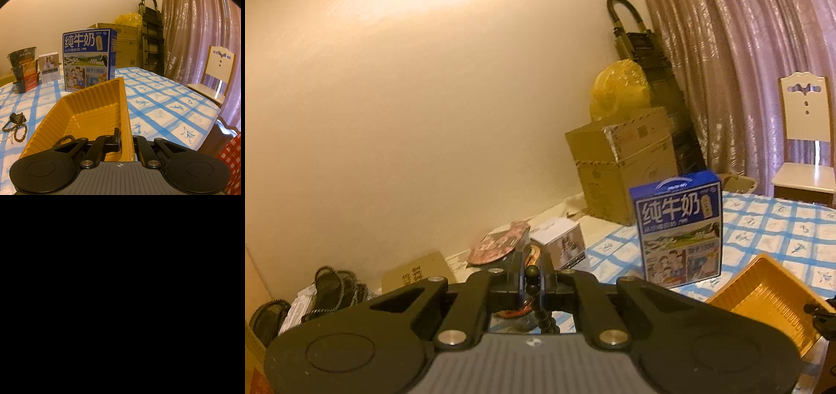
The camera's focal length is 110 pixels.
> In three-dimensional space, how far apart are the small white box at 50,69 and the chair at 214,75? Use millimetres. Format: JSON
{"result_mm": 1570}
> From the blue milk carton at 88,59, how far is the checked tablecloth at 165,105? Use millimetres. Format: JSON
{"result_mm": 359}
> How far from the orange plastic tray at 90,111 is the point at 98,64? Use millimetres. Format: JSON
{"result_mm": 208}
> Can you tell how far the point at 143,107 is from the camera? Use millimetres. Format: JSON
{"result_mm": 409}
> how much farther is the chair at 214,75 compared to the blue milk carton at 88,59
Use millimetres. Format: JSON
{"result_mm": 520}
